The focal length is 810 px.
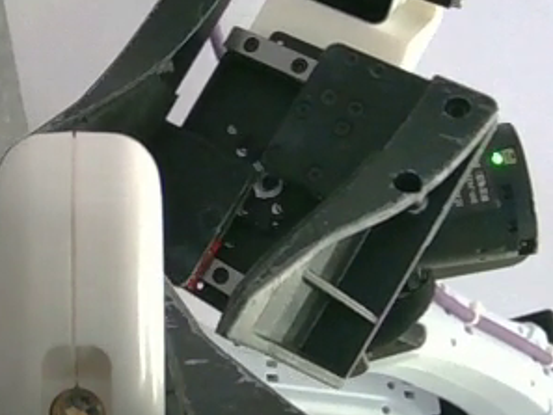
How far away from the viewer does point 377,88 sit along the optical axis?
11.08 inches

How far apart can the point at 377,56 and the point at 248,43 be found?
0.046 meters

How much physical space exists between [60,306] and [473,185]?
0.935 feet

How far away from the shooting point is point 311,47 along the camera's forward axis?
302 mm

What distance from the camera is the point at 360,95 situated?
0.282m

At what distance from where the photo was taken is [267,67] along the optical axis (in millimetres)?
297

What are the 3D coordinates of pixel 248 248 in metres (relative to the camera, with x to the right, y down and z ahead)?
(-0.011, 0.014, 0.287)

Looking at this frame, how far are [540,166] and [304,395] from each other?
399 millimetres

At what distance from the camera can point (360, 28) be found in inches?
12.05

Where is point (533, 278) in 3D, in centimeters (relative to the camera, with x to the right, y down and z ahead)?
(24.9, 7.0, 88.6)

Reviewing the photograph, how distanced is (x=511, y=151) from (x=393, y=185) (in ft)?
0.353

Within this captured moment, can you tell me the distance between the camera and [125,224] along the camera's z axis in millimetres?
73

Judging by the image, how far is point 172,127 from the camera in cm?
28.5

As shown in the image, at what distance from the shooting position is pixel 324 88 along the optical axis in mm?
284

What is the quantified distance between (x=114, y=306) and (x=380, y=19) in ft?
0.814

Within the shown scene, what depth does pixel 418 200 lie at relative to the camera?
250mm

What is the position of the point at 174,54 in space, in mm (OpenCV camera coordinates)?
(-35, -52, 271)
